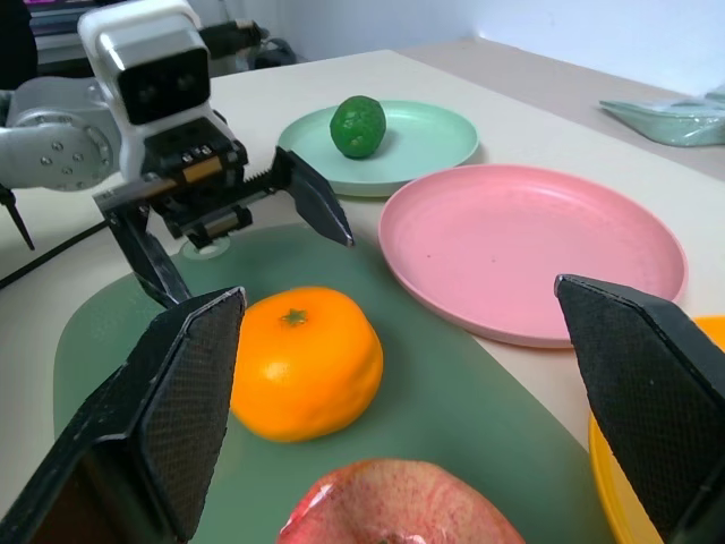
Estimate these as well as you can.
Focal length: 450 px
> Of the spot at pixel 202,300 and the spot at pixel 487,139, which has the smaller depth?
the spot at pixel 202,300
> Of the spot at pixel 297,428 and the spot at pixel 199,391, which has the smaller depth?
the spot at pixel 199,391
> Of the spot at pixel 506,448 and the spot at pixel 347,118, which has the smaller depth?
the spot at pixel 506,448
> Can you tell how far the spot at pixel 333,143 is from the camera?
approximately 477 mm
